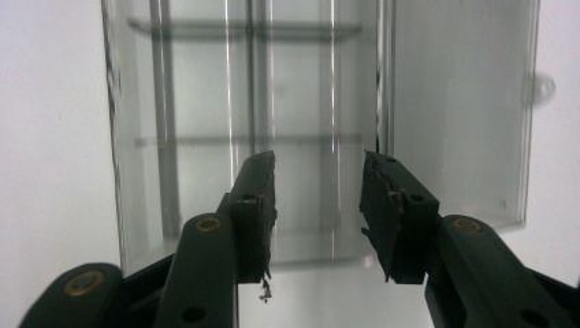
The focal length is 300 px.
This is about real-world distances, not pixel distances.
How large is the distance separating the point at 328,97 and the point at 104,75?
5.10 inches

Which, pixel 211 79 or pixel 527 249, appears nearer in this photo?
pixel 211 79

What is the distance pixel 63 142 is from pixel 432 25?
0.232 metres

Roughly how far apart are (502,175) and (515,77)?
6.6 cm

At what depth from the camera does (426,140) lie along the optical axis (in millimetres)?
192

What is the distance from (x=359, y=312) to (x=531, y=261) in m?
0.131

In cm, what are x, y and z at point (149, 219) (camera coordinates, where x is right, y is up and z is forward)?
(-8.4, -3.3, 17.7)

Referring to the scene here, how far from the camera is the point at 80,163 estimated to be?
0.170m

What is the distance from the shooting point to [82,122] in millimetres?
168

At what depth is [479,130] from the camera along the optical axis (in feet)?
0.643

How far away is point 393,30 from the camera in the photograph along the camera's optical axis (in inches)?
7.19

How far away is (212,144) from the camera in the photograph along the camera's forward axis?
0.581 ft

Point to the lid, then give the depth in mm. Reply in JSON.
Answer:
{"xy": [457, 123], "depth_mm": 194}

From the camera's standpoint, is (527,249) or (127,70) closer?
(127,70)

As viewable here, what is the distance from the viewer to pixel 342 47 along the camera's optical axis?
180 millimetres

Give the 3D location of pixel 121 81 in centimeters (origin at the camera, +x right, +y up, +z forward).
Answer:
(-9.5, 4.7, 16.7)

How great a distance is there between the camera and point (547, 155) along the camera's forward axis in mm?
207

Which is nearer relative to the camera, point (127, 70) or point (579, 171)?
point (127, 70)
